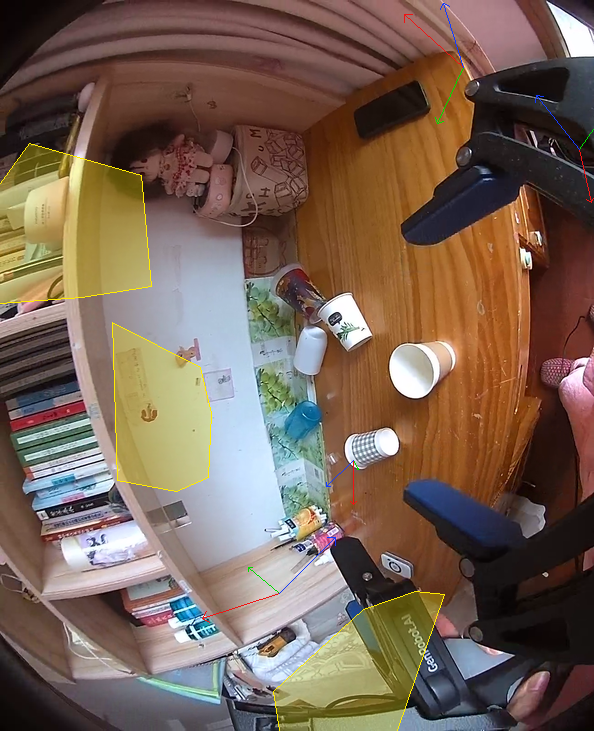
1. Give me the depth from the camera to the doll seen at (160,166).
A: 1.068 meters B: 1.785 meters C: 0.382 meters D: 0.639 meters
C
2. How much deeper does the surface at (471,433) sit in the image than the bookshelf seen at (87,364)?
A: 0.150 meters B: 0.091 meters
A
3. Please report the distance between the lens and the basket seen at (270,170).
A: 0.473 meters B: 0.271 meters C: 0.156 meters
A
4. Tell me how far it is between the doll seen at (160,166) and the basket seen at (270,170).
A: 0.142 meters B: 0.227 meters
B
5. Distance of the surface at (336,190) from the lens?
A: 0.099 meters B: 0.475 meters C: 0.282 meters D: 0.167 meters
B
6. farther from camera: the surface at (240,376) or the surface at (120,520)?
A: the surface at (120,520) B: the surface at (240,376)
B
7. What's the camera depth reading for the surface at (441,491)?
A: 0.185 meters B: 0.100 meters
B
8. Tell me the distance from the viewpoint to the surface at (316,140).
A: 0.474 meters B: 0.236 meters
A
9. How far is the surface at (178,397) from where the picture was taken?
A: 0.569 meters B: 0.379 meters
A
